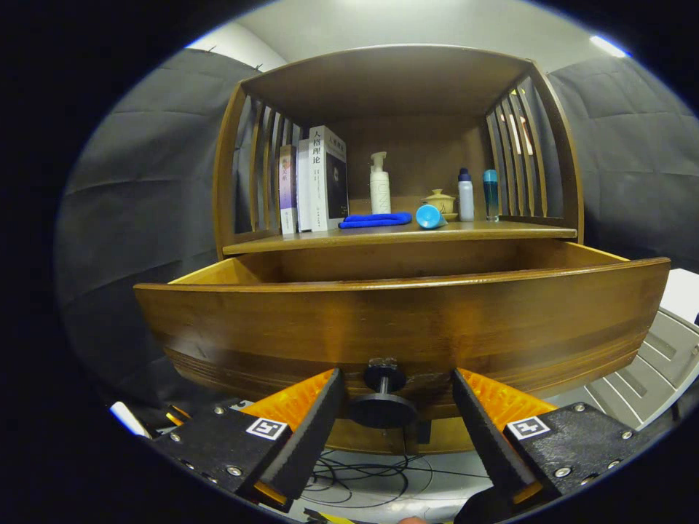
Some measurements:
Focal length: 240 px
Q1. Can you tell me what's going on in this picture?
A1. A two-jawed gripper is positioned at the knob of an open wooden drawer, below a shelf holding books, bottles, a blue cloth and a small lidded pot.

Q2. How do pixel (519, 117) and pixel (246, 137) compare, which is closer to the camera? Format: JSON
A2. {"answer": "pixel (519, 117)"}

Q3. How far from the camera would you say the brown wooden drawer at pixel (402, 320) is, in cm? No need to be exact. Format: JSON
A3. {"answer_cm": 13}

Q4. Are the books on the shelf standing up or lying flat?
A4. Standing upright

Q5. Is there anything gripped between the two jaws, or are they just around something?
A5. Nothing clearly gripped; they're around a dark round knob

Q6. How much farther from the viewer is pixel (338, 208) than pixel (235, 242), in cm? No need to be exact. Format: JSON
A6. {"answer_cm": 18}

